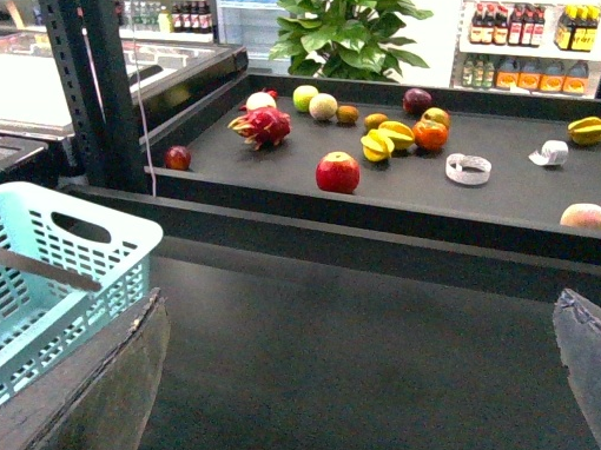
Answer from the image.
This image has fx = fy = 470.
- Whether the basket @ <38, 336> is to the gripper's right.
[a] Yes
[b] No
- b
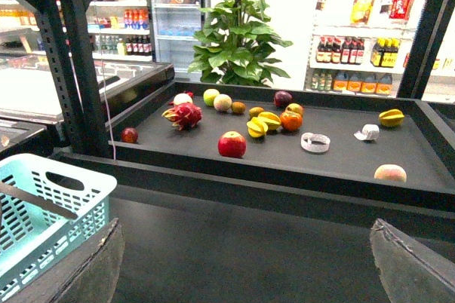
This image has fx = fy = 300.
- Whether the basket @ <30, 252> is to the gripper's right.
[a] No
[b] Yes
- a
